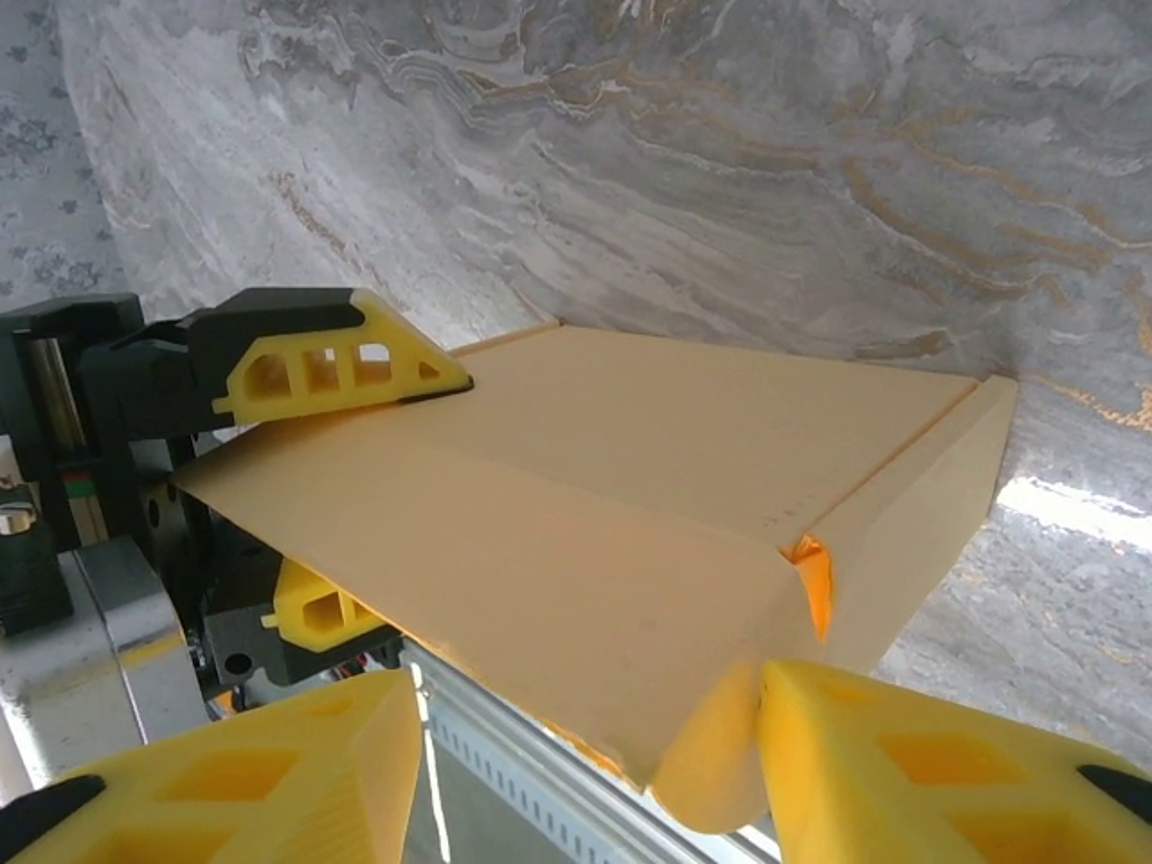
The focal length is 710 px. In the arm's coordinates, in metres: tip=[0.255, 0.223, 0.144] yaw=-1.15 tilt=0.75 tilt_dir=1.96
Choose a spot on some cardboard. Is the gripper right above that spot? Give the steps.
Cardboard: at (573, 526)
Going straight down, the gripper lands at: (933, 410)
Gap right in the picture ≈ -0.023 m
Gap up in the picture ≈ 0.007 m, after correcting for the viewing angle (in raw pixels, the point is below the landing spot)
Picture right, in the arm's axes = (cos(yaw), sin(yaw)) = (cos(-1.15), sin(-1.15)) = (0.408, -0.913)
Picture up, in the arm's axes = (-sin(yaw), cos(yaw)) = (0.913, 0.408)
Move = gap right * picture right + gap up * picture up = -0.023 * (0.408, -0.913) + 0.007 * (0.913, 0.408) = (-0.003, 0.024) m
Goal = tip + move = (0.255, 0.223) + (-0.003, 0.024) = (0.252, 0.247) m
Distance to move = sqrt((-0.003)^2 + 0.024^2) = 0.024 m
Lined up (within 0.02 m)? 0.024 >= 0.02, so no
